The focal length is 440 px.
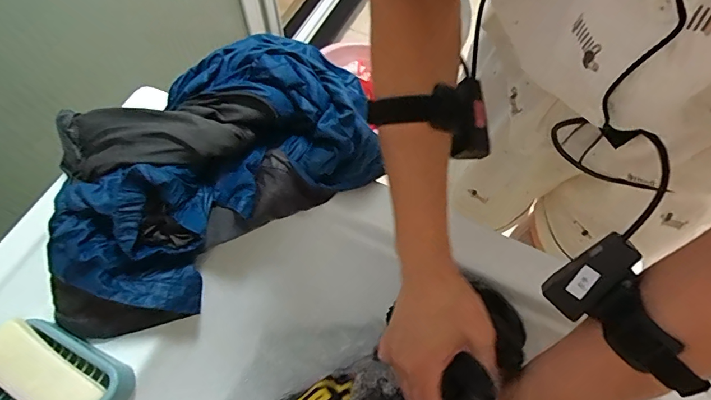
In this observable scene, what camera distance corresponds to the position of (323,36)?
1.694m

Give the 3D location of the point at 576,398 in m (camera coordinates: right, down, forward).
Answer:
(0.172, 0.155, 0.344)

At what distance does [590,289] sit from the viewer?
0.323 metres

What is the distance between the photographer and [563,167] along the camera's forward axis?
0.480m

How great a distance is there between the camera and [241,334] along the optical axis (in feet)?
1.717

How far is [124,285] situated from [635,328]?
16.56 inches

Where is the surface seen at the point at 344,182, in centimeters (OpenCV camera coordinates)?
(-1.2, -1.9, 47.7)

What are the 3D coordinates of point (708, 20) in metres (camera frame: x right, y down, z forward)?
(0.147, -0.075, 0.183)

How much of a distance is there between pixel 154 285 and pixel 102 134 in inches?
6.27

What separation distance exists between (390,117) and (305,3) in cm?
158.5

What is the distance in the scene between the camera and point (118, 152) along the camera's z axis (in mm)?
427

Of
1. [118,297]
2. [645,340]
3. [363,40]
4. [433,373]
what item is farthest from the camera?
[363,40]

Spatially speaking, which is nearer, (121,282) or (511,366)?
(511,366)

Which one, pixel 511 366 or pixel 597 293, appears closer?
pixel 597 293

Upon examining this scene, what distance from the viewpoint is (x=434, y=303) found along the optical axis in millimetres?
344

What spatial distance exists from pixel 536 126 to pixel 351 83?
26.5 centimetres

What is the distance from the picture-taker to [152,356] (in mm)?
443

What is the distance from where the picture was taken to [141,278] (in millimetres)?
421

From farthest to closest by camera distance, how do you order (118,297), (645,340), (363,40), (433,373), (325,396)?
(363,40) → (325,396) → (118,297) → (433,373) → (645,340)

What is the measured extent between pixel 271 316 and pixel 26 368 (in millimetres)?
239

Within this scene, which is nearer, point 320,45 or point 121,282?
point 121,282

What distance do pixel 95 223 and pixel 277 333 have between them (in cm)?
24.0

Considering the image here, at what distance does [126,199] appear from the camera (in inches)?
15.49
